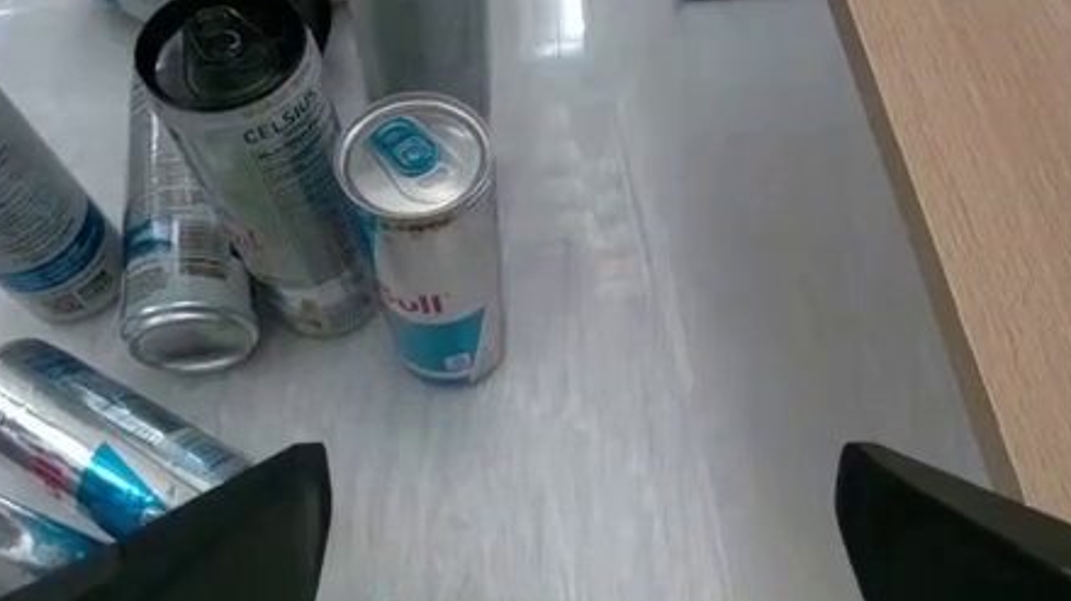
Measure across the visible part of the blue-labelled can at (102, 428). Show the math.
Actual span ≈ 5.0 cm
Opposite edges: (61, 497), (128, 387)
Apparent span = √((128 - 61)² + (497 - 387)²) = 129 px
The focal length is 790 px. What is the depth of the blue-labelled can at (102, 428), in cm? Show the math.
Distance from the camera = focal length · actual span / apparent span = 790 · 5.0 / 129 = 30.6 cm
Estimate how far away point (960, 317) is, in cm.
21.2
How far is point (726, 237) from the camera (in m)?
0.398
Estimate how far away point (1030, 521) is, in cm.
7.9
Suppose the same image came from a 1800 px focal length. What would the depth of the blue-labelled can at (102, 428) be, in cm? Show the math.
Distance from the camera = focal length · actual span / apparent span = 1800 · 5.0 / 129 = 69.8 cm
